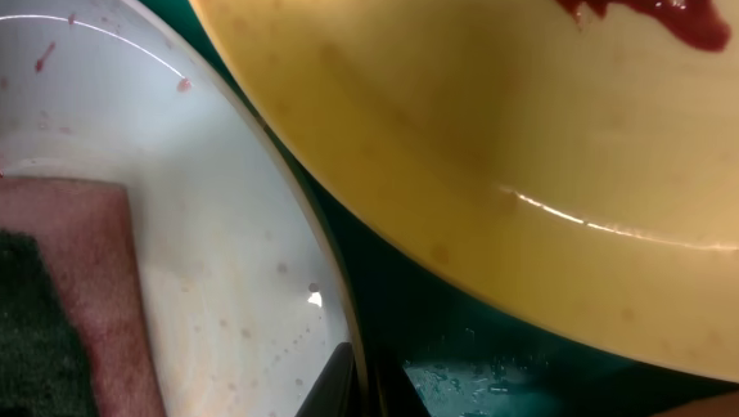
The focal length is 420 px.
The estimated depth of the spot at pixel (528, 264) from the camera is 72 mm.
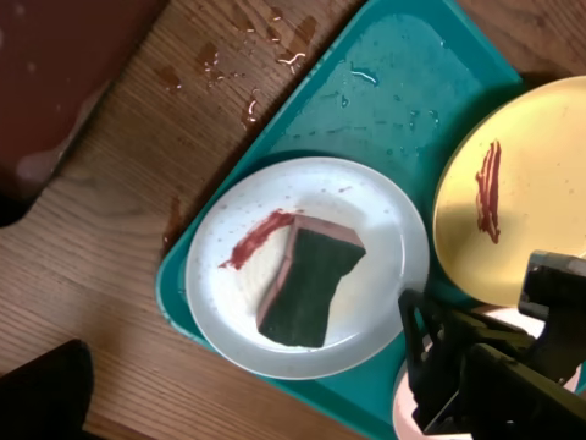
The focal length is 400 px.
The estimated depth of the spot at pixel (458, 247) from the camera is 334 mm.
